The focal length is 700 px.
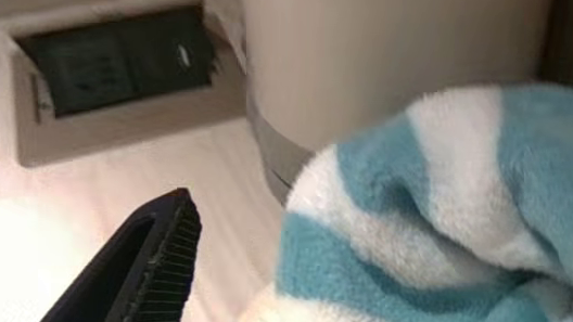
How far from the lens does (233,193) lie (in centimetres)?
37.6

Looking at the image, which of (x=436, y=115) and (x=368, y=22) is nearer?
(x=436, y=115)

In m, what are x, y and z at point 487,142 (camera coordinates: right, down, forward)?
(0.059, -0.005, 0.201)

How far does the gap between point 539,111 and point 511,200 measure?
0.104ft

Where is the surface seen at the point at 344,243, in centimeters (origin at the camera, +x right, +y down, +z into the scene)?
(2.0, 2.9, 24.0)

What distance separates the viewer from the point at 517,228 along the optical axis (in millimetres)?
201

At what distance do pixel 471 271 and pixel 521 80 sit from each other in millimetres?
106

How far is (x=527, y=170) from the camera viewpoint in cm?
19.2

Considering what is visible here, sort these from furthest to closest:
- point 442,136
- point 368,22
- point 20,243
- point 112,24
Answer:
point 112,24, point 20,243, point 368,22, point 442,136

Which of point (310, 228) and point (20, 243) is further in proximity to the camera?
point (20, 243)

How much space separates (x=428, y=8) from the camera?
26.2cm

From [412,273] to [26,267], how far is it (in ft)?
0.671

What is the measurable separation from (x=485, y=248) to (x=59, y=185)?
259 millimetres

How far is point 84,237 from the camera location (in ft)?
1.181

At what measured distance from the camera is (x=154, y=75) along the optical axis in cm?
45.9

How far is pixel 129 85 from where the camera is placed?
455 millimetres

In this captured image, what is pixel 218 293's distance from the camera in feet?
1.061

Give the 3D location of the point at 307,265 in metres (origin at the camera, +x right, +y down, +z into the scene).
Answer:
(0.008, 0.036, 0.239)

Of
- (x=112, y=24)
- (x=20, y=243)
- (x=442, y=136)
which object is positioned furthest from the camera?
(x=112, y=24)

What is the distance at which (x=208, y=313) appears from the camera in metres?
0.315

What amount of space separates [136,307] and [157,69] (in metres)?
0.376

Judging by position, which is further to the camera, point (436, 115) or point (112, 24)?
point (112, 24)
